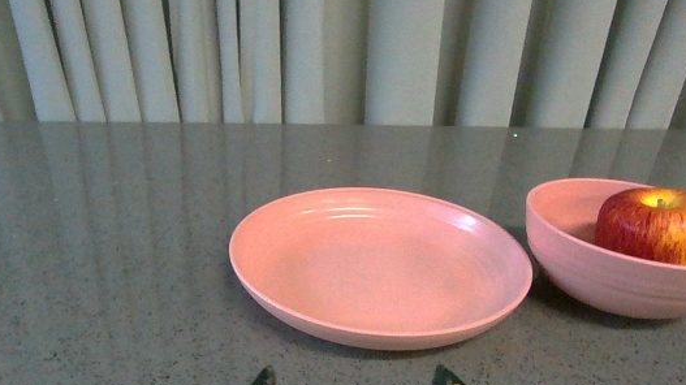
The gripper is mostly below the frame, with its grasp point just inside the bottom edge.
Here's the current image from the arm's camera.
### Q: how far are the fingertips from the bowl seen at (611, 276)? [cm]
25.2 centimetres

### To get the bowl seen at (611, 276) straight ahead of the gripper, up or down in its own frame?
down

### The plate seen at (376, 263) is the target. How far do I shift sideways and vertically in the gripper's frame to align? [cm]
right 4.8 centimetres, down 11.8 centimetres

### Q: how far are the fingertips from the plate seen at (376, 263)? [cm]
27.8 centimetres

